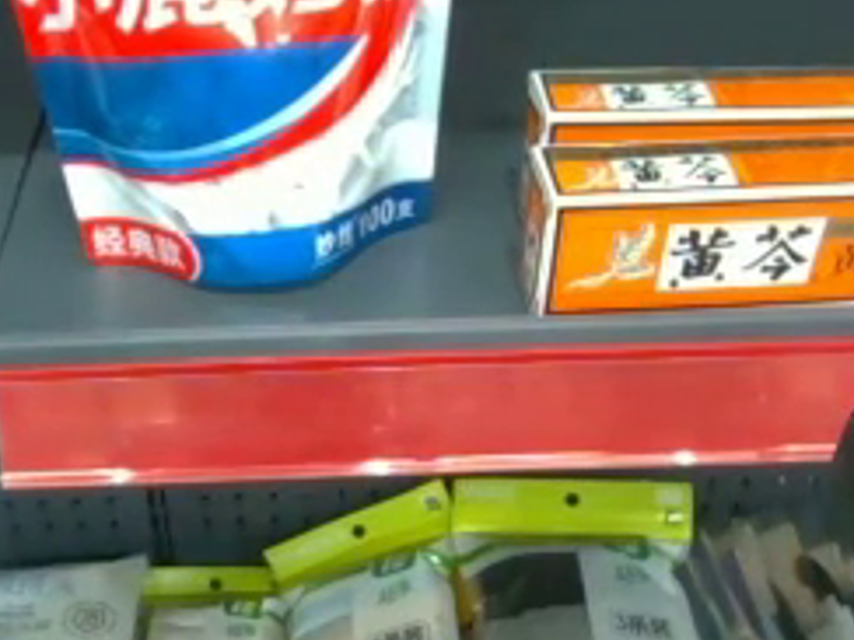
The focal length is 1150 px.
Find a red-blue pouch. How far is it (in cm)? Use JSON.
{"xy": [225, 54], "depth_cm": 34.5}
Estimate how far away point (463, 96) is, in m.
0.49
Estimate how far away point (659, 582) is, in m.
0.75
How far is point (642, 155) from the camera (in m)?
0.36
